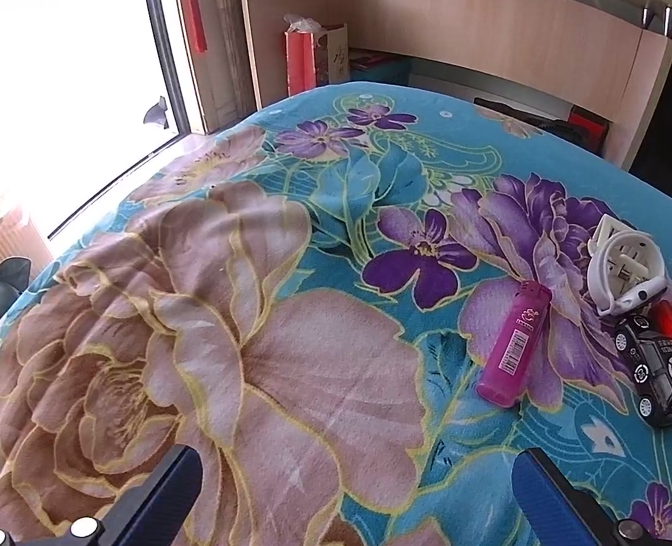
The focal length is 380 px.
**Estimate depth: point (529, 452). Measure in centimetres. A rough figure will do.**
9 cm.

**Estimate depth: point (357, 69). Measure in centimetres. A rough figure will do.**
129 cm.

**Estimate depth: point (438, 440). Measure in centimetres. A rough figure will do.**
14 cm.

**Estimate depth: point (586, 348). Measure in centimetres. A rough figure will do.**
17 cm.

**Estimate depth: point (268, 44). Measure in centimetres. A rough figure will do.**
114 cm.

